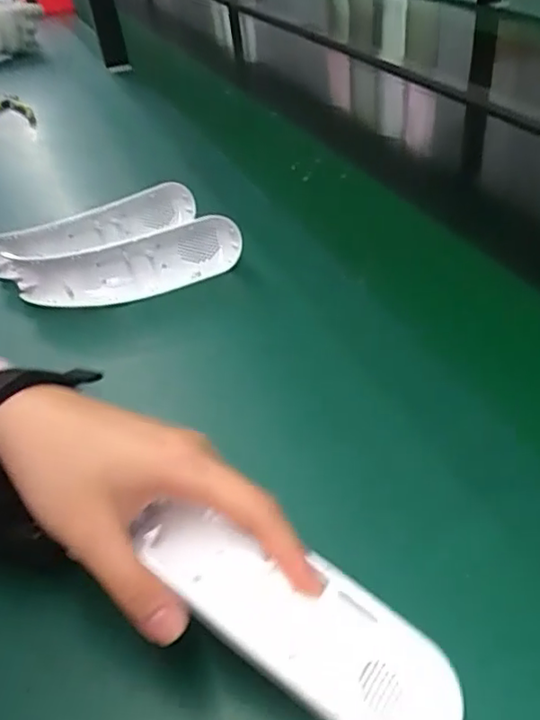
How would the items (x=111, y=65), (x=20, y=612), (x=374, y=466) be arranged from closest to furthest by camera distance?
(x=20, y=612), (x=374, y=466), (x=111, y=65)

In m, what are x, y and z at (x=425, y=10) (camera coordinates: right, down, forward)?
(0.454, -1.002, 1.750)

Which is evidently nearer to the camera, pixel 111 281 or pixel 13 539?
pixel 13 539

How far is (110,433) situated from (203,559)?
0.072 m

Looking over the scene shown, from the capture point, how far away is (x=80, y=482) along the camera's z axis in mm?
261

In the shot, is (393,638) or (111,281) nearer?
(393,638)

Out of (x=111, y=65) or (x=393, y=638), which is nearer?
(x=393, y=638)

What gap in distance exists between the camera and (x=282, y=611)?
0.256 m

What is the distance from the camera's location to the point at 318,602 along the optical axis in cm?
26.0

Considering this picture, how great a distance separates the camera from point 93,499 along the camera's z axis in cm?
25.8

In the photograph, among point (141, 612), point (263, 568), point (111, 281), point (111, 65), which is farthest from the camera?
point (111, 65)

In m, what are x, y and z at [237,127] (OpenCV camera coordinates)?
(-0.058, -0.447, 1.201)

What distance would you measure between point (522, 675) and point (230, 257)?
41.3 cm

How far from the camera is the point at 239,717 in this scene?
0.253m

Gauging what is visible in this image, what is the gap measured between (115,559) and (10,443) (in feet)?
0.234

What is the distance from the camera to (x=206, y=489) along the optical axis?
0.262 metres

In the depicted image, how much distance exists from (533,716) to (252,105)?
3.560 feet

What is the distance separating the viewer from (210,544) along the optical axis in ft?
0.920

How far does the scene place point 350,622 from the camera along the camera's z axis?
0.849 ft

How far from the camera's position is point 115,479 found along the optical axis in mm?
259

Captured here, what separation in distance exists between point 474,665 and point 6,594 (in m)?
0.252

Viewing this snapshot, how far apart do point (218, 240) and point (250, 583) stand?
1.200 feet

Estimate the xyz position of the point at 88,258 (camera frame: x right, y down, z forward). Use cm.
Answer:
(-15.1, -8.4, 52.7)
